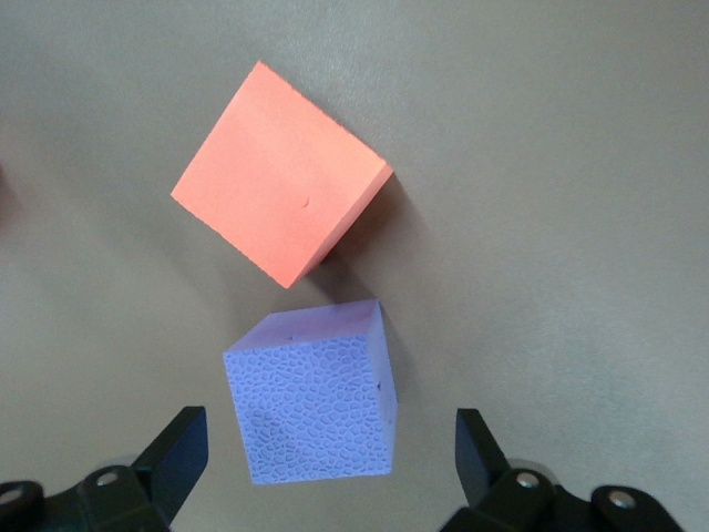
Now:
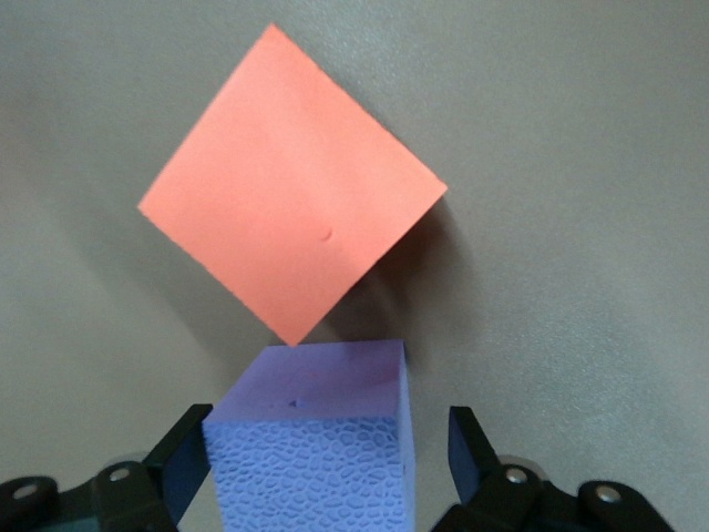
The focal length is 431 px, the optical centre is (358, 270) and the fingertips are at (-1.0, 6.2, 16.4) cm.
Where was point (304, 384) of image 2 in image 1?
[299, 328]
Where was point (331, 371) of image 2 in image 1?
[321, 320]
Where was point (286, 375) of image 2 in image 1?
[286, 325]
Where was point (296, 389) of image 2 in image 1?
[293, 331]
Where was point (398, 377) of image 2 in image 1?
[371, 317]
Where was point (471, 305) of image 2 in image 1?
[429, 266]
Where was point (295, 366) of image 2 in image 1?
[293, 320]
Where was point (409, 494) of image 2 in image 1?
[386, 411]
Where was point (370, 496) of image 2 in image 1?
[352, 400]
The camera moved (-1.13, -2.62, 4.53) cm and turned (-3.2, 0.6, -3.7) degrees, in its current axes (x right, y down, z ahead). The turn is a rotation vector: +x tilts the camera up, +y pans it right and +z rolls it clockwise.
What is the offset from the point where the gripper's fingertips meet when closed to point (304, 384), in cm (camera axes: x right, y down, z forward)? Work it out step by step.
In image 1: (299, 328)
Lens distortion: small
Without the rotation = (299, 328) rotated by (3.2, -0.6, 3.7) degrees = (292, 300)
Parallax in y = 300 − 384 = -84 px
Pixels from centre = 300 − 270 = 30 px
Depth = (focal length × move down − pixels from centre × move ahead) ÷ parallax = (431 × (-2.62) − 30 × 4.53) ÷ (-84) = (-1129.22 − 135.9) ÷ (-84) = -1265.12 ÷ (-84) = 15.1 cm
Right of the camera = (x − centre x) × depth ÷ focal length = (304 − 358) × 15.1 ÷ 431 = -1.9 cm
Down from the camera = (y − centre y) × depth ÷ focal length = (384 − 270) × 15.1 ÷ 431 = 4.0 cm
From the fingertips = (right, down, depth) − fingertips = (-1.9, 4.0, 15.1) − (-1.0, 6.2, 16.4) = (-0.9, -2.2, -1.3) cm
Between the fingers? no
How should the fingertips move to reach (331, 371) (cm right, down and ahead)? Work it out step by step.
In image 1: (321, 320)
Lens distortion: small
Without the rotation = (321, 320) rotated by (3.2, -0.6, 3.7) degrees = (314, 293)
Parallax in y = 293 − 371 = -78 px
Pixels from centre = 293 − 270 = 23 px
Depth = (focal length × move down − pixels from centre × move ahead) ÷ parallax = (431 × (-2.62) − 23 × 4.53) ÷ (-78) = (-1129.22 − 104.19) ÷ (-78) = -1233.41 ÷ (-78) = 15.8 cm
Right of the camera = (x − centre x) × depth ÷ focal length = (331 − 358) × 15.8 ÷ 431 = -1.0 cm
Down from the camera = (y − centre y) × depth ÷ focal length = (371 − 270) × 15.8 ÷ 431 = 3.7 cm
From the fingertips = (right, down, depth) − fingertips = (-1.0, 3.7, 15.8) − (-1.0, 6.2, 16.4) = (0.0, -2.5, -0.6) cm
Between the fingers? no
